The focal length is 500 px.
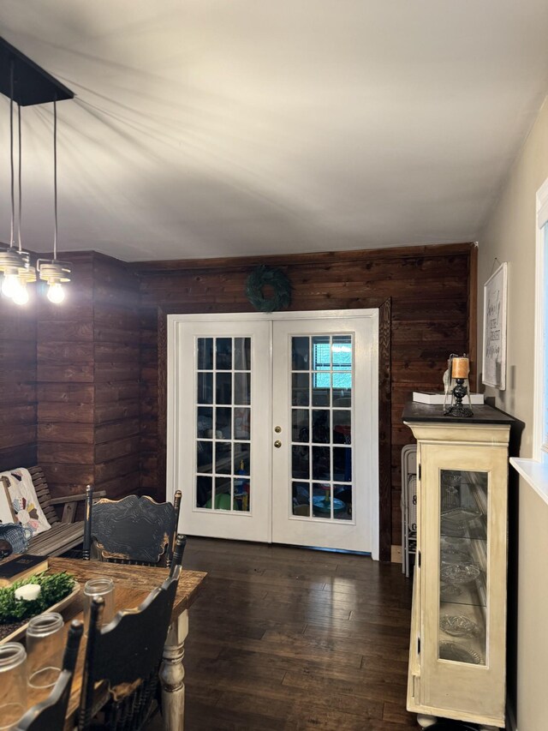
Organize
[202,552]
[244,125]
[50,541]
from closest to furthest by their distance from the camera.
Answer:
1. [244,125]
2. [50,541]
3. [202,552]

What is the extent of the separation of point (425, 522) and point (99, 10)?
2236mm

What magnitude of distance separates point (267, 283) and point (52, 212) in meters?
1.79

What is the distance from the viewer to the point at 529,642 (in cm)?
193

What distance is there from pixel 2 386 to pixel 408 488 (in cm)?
324

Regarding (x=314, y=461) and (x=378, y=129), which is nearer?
(x=378, y=129)

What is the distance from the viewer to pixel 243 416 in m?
4.58

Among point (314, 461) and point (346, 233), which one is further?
point (314, 461)

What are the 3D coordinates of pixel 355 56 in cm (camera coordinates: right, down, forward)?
(25, -93, 150)

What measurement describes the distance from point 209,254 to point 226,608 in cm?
274

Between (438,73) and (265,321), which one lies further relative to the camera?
(265,321)

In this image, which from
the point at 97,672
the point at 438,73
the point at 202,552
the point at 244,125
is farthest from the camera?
the point at 202,552

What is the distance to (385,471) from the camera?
4137 mm

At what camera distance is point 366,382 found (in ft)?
13.8

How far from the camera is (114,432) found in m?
4.32

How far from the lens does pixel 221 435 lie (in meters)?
4.65

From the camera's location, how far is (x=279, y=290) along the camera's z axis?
14.0ft

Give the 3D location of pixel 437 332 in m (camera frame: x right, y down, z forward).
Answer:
(1.33, -0.27, 4.04)

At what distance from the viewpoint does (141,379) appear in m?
4.77

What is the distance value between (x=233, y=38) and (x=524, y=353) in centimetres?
155

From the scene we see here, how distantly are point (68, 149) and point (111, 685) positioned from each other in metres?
2.07

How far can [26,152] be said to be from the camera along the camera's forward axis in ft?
7.32

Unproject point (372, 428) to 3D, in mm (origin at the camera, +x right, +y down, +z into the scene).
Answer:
(831, 532, 4180)
